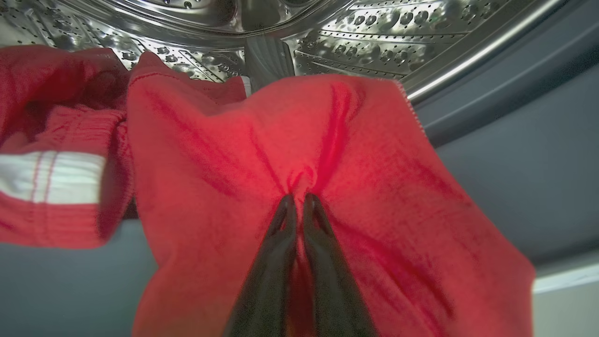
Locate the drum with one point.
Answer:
(374, 33)

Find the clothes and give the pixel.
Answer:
(337, 155)

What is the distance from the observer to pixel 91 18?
24.6 centimetres
